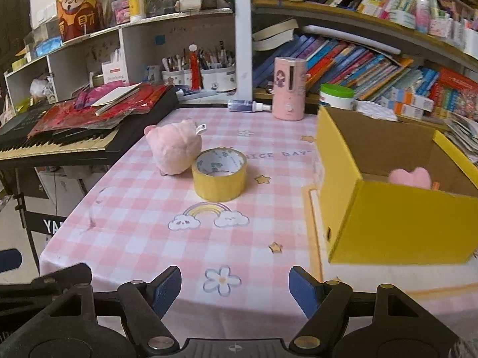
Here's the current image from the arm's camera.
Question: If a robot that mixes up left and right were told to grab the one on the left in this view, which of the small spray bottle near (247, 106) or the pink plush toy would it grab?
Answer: the small spray bottle

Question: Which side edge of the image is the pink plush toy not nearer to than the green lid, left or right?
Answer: right

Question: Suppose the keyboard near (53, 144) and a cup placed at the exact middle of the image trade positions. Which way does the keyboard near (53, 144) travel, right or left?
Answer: right

